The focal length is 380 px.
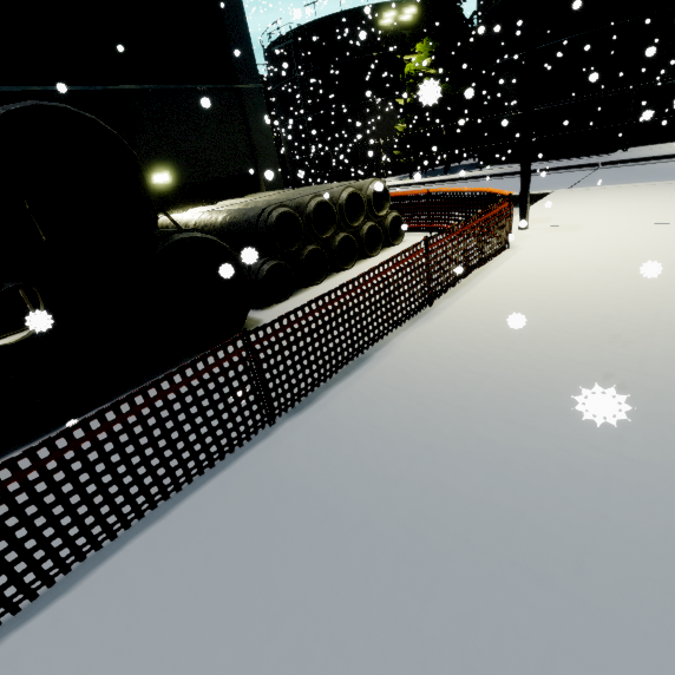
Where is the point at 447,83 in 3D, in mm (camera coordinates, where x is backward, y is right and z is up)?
(-26449, 7705, 17644)

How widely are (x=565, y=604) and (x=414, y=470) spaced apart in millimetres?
1266

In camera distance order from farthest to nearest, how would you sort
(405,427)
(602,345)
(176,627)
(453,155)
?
(453,155) → (602,345) → (405,427) → (176,627)

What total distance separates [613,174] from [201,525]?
65.5 feet

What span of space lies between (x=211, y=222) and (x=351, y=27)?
30.3 metres

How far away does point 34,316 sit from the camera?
2762 millimetres

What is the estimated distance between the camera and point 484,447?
313 cm

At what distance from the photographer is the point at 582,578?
212 centimetres

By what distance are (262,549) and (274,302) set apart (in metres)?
5.66

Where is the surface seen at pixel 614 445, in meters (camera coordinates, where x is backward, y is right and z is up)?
(-2.92, 2.18, -0.85)

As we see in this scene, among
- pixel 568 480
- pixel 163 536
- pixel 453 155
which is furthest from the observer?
pixel 453 155

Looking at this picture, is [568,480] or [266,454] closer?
[568,480]

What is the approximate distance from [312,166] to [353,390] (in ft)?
119

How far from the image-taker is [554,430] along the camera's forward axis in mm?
3173

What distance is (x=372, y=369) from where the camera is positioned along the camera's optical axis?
4577 millimetres

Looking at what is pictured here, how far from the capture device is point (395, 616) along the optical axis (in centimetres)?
212

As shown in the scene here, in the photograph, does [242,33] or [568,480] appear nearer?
[568,480]

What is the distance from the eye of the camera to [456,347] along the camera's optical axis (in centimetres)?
471

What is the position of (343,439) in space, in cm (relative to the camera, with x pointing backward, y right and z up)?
(-355, 7, -97)

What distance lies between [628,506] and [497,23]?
31.0m

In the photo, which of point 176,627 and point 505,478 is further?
point 505,478

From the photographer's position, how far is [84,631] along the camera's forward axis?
237 cm

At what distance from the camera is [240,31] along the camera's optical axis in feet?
40.5
